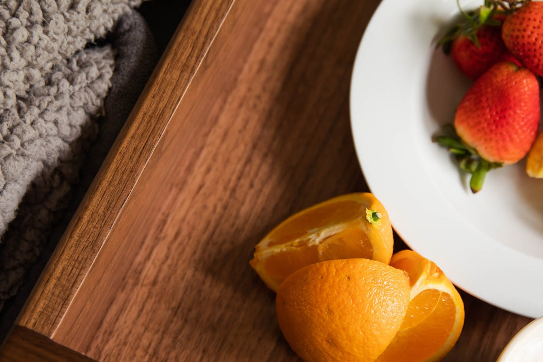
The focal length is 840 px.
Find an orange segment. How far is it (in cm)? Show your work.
Pixel: (325, 236)
Edge pixels: (250, 262), (387, 217)
Span in the image = √((387 − 250)² + (262 − 217)²) = 144 px
Real span ≈ 7.1 cm
Distance from the camera = focal length × real span / span in the image = 840 × 7.1 / 144 = 41.4 cm
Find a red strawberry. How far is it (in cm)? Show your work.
Pixel: (494, 121)
Edge pixels: (470, 188), (523, 67)
Span in the image = √((523 − 470)² + (188 − 67)²) = 132 px
Real span ≈ 6.8 cm
Distance from the camera = focal length × real span / span in the image = 840 × 6.8 / 132 = 43.3 cm
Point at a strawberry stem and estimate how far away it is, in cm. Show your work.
Pixel: (466, 157)
Edge pixels: (443, 133), (484, 181)
Span in the image = √((484 − 443)² + (181 − 133)²) = 63 px
Real span ≈ 3.4 cm
Distance from the camera = focal length × real span / span in the image = 840 × 3.4 / 63 = 45.3 cm
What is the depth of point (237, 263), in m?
0.433
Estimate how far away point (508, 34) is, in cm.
43.4
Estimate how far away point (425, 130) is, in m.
0.450
